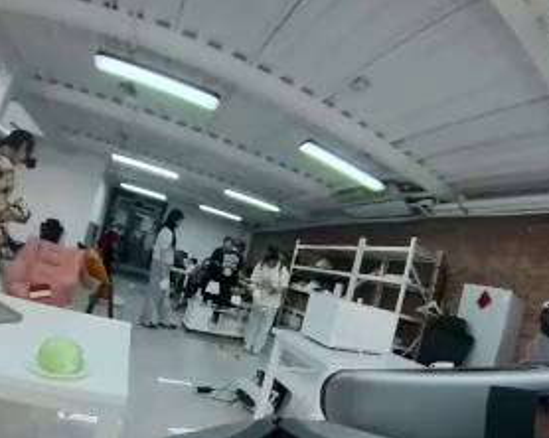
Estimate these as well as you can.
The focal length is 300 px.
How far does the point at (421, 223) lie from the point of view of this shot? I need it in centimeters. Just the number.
424.0
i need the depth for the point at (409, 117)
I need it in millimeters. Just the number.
2802
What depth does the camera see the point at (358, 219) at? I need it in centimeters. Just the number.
552.9
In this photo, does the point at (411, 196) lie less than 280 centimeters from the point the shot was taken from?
no
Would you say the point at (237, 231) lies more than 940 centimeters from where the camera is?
no
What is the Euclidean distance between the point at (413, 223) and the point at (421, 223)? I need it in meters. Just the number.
0.155
